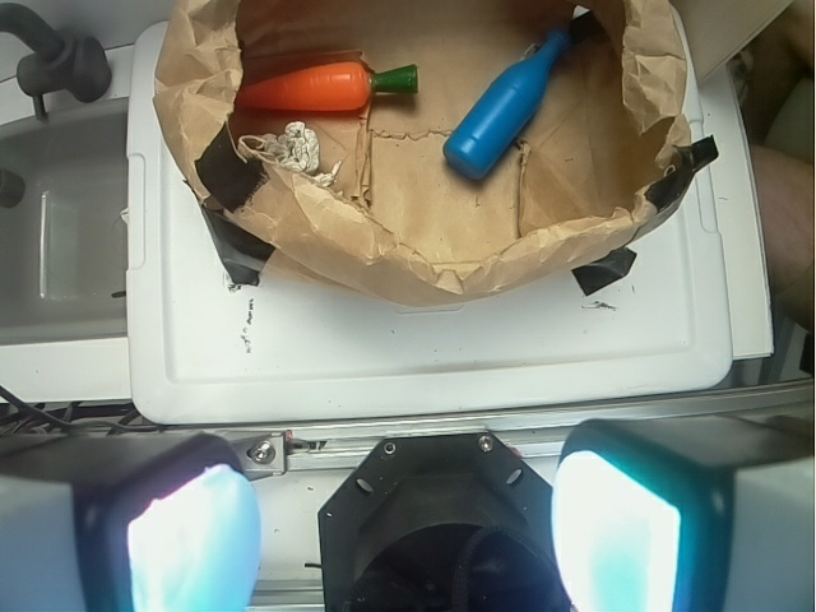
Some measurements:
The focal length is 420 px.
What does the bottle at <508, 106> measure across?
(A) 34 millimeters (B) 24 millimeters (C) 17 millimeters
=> (A)
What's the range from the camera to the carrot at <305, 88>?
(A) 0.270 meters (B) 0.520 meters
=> (A)
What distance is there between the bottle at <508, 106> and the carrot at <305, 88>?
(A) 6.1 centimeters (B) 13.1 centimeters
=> (B)
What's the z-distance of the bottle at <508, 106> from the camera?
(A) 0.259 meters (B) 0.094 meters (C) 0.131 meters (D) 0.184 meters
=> (A)
